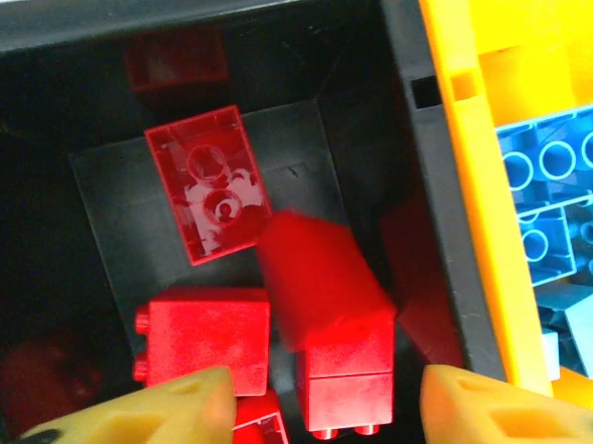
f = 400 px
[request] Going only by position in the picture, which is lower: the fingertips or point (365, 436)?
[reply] Point (365, 436) is lower in the picture.
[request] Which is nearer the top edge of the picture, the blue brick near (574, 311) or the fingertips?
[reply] The blue brick near (574, 311) is nearer the top of the picture than the fingertips.
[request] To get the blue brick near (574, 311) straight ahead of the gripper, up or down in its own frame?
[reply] Shift down.
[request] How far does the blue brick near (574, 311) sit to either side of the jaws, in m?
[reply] Probably 0.098 meters right.
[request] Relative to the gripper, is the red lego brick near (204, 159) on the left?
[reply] yes
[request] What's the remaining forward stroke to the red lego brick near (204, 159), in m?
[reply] Around 0.066 meters forward.
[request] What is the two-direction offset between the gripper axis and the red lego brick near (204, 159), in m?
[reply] You'd move 0.043 meters left and 0.038 meters up.
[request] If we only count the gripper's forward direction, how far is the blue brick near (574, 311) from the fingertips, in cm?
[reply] About 5.8 centimeters.
